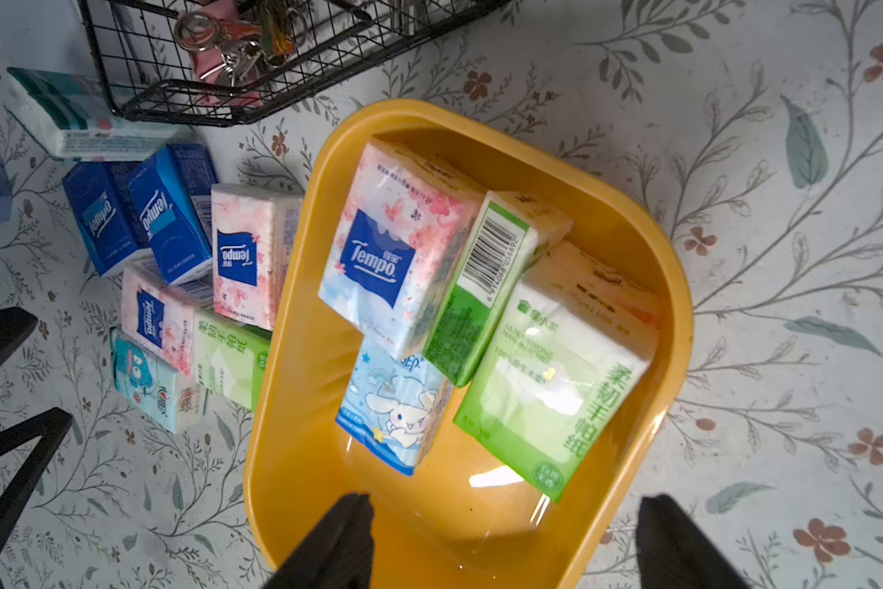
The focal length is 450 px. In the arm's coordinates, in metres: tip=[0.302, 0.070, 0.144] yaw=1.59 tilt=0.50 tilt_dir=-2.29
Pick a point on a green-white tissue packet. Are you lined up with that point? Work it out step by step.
Green-white tissue packet: at (572, 350)
Going straight down, the gripper lands at: (590, 383)
Offset right in the image ~ -0.007 m
Offset up in the image ~ 0.011 m
Image right, in the arm's axes = (cos(yaw), sin(yaw)) = (cos(1.59), sin(1.59)) = (-0.019, 1.000)
Image up, in the arm's axes = (-sin(yaw), cos(yaw)) = (-1.000, -0.019)
Move = offset right * image right + offset up * image up = -0.007 * (-0.019, 1.000) + 0.011 * (-1.000, -0.019) = (-0.011, -0.007) m
New position = tip + move = (0.302, 0.070) + (-0.011, -0.007) = (0.291, 0.063) m
Distance to move = sqrt((-0.011)**2 + (-0.007)**2) = 0.013 m
Lined up (within 0.02 m)? 0.013 < 0.02, so yes
